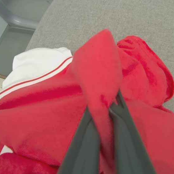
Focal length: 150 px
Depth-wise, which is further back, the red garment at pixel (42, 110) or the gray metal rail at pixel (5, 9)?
gray metal rail
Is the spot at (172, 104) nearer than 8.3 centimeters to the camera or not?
no
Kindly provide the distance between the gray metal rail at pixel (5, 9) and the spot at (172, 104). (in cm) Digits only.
67.4
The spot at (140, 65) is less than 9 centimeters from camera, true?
no
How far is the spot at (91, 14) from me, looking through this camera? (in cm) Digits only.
27.4
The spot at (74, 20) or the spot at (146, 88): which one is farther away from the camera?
spot at (74, 20)
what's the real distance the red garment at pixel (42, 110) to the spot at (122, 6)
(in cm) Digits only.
23.2
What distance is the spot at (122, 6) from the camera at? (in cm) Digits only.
26.9
